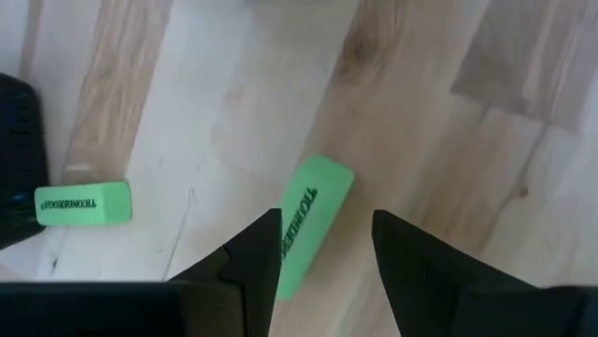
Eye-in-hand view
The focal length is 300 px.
The horizontal offset in the image from the tool tip to the light-green eraser @ x=94, y=204 is 0.11 meters left.
Along the tool axis, the light-green eraser @ x=94, y=204 sits beyond the tool tip by 0.04 meters.
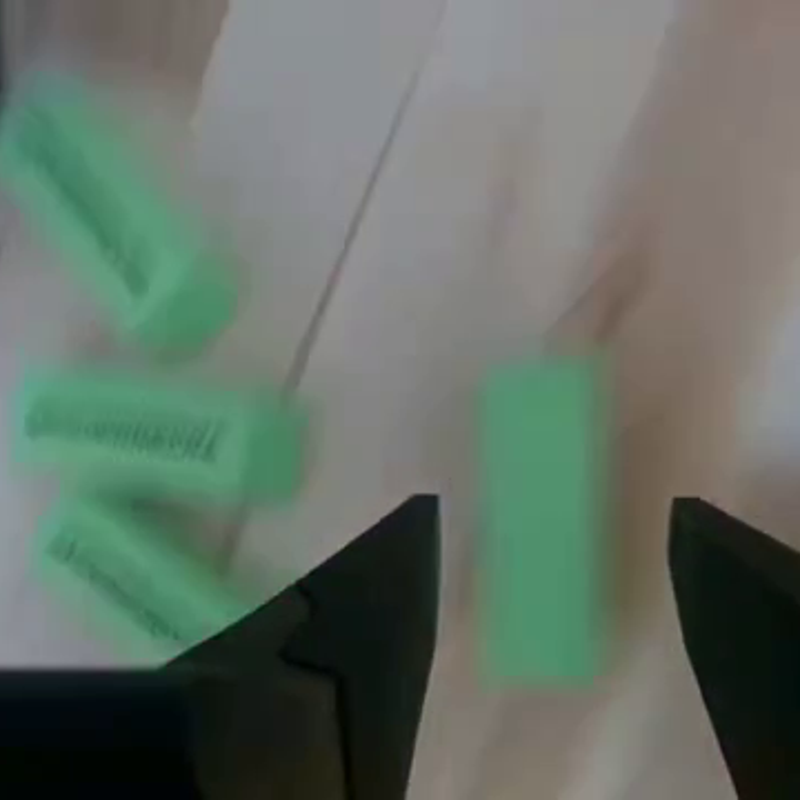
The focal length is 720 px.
The horizontal offset in the image from the tool tip to the light-green eraser @ x=70, y=165 is 0.10 meters left.
Along the tool axis, the light-green eraser @ x=70, y=165 sits beyond the tool tip by 0.06 meters.
